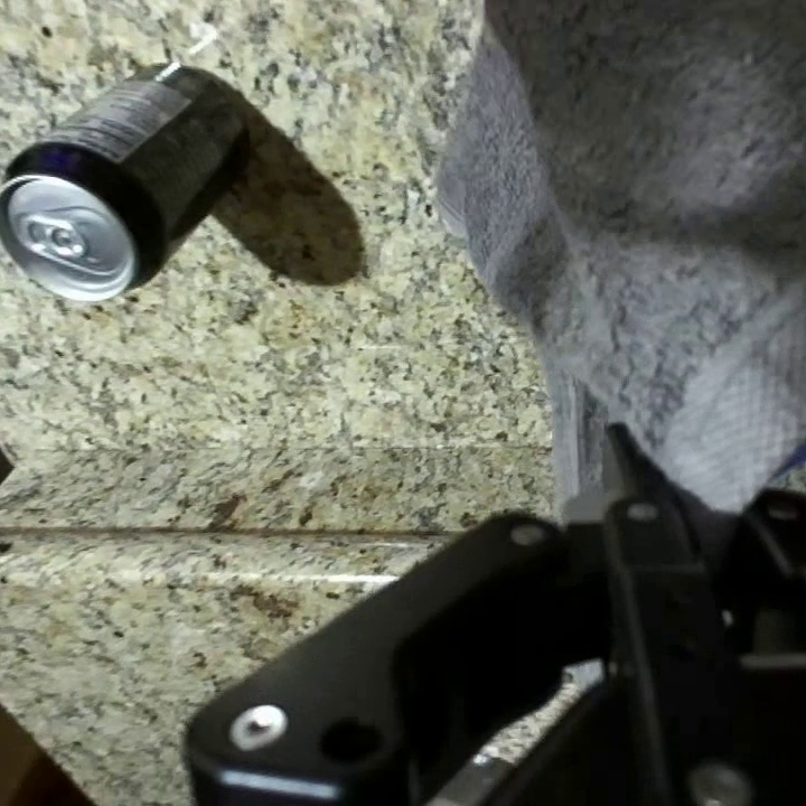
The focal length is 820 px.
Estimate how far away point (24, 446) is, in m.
0.59
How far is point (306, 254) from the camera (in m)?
0.46
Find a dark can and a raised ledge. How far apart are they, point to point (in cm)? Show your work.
Dark can: pixel (103, 185), depth ≈ 31.2 cm
Raised ledge: pixel (172, 556), depth ≈ 47.5 cm
Gap in the image plane ≈ 17.7 cm
Depth gap = 47.5 - 31.2 = 16.3 cm
Total distance = √(gap in the image plane² + depth gap²) = √(17.7² + 16.3²) = 24.1 cm
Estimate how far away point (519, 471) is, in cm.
51.4
